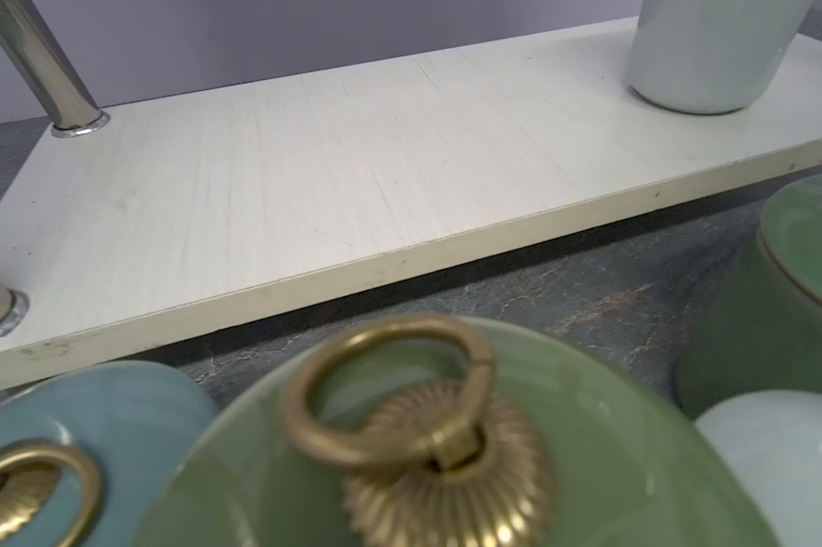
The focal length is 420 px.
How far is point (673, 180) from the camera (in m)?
0.19
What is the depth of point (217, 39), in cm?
44.5
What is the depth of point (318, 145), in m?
0.22
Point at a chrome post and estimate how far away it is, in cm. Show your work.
Pixel: (37, 58)
Opposite edges: (6, 52), (45, 26)
Size in the image = sqrt((45 - 6)^2 + (52 - 26)^2) = 47 px
Actual size ≈ 2.3 cm
Distance from the camera = focal length * actual size / size in the image = 420 * 2.3 / 47 = 20.6 cm
